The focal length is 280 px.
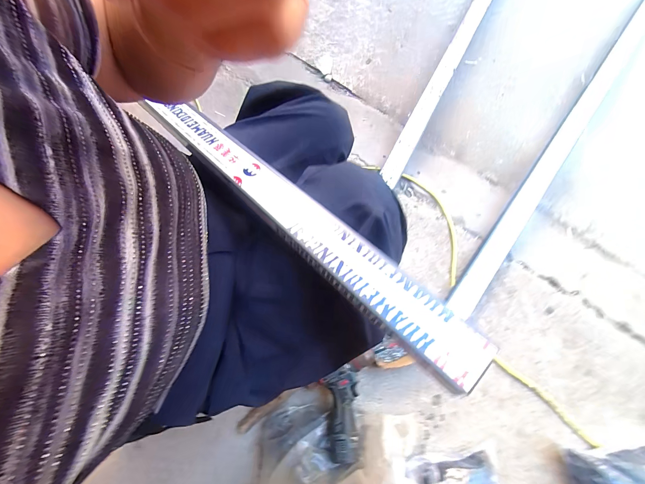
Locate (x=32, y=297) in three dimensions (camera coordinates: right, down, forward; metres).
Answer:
(-0.158, 0.030, 0.150)

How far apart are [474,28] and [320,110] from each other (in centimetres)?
99.5

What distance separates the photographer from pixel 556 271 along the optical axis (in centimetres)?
76.3

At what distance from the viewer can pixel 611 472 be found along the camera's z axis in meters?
0.56

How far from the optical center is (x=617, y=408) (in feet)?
2.16

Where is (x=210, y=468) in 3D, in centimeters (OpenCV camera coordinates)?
(-25.9, 52.3, 63.7)

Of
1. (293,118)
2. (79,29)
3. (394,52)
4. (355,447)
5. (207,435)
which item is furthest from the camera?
(394,52)

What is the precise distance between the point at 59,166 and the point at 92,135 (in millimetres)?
30

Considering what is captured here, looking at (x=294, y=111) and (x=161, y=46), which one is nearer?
(x=161, y=46)

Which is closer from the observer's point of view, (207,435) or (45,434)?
(45,434)

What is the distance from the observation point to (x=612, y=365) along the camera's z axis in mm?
682

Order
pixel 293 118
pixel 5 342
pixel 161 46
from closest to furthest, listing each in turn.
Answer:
pixel 5 342 → pixel 161 46 → pixel 293 118

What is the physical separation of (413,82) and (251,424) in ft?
3.75

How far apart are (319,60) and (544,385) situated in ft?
3.94

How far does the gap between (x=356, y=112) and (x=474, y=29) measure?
0.56m

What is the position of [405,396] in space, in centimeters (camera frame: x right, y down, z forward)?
(20.1, 37.4, 66.7)

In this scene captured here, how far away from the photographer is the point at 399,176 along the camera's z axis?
0.84 metres

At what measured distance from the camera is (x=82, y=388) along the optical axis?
0.16m

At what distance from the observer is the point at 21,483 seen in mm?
138

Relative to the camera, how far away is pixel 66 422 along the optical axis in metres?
0.15

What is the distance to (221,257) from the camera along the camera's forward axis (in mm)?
356

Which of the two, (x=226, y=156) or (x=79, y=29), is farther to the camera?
(x=226, y=156)

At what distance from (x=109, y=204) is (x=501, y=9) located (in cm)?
146.4
